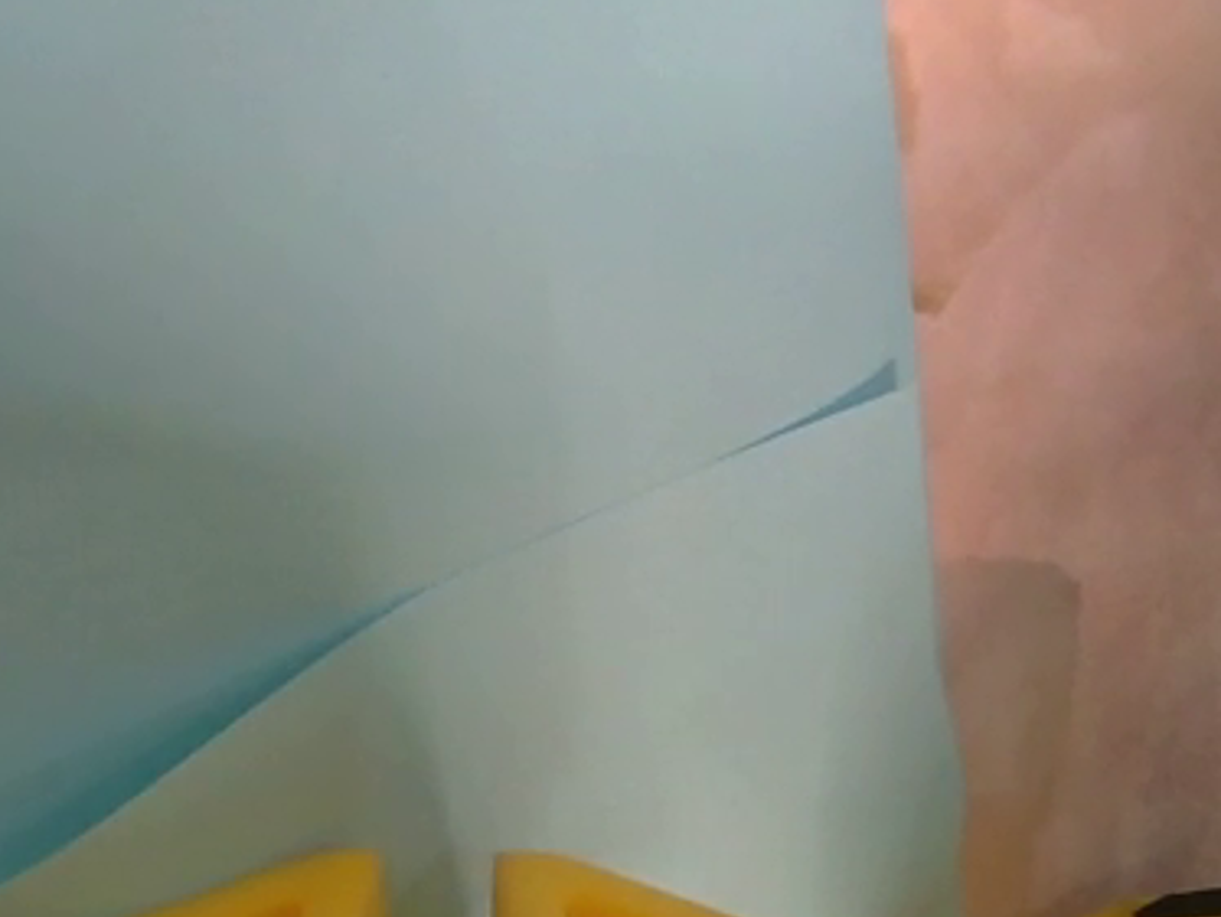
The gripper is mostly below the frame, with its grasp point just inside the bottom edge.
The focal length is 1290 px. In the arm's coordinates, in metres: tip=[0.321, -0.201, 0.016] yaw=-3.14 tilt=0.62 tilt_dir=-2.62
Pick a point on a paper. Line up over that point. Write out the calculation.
Paper: pixel (112, 161)
Spot straight below the gripper: (425, 903)
Gap right in the image ≈ -0.021 m
Gap up in the image ≈ 0.053 m
Image right, in the arm's axes = (cos(yaw), sin(yaw)) = (cos(-3.14), sin(-3.14)) = (-1.000, -0.002)
Image up, in the arm's axes = (-sin(yaw), cos(yaw)) = (0.002, -1.000)
Move = gap right × image right + gap up × image up = -0.021 × (-1.000, -0.002) + 0.053 × (0.002, -1.000) = (0.021, -0.053) m
Goal = tip + move = (0.321, -0.201) + (0.021, -0.053) = (0.342, -0.254) m
Distance to move = √(0.021² + (-0.053)²) = 0.057 m
Lined up to begin with (within 0.02 m)? 0.057 ≥ 0.02, so no
